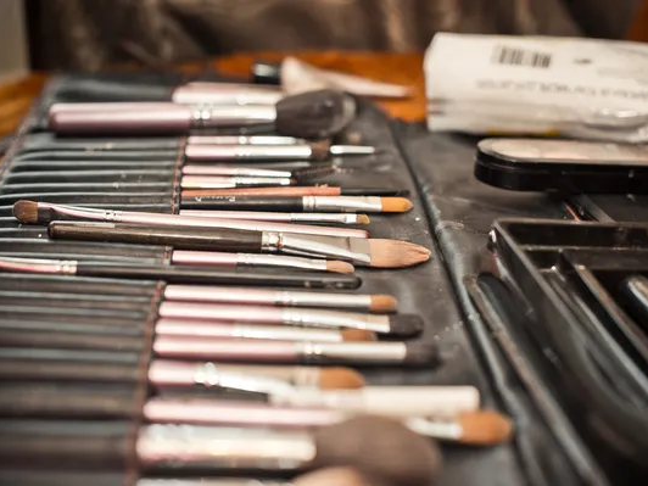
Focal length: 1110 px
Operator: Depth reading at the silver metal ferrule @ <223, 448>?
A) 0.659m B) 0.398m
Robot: B)
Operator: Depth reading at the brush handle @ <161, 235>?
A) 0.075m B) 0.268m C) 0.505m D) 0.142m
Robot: C)
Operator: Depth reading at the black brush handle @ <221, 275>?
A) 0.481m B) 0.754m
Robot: A)
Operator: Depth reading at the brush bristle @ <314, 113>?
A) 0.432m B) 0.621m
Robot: B)
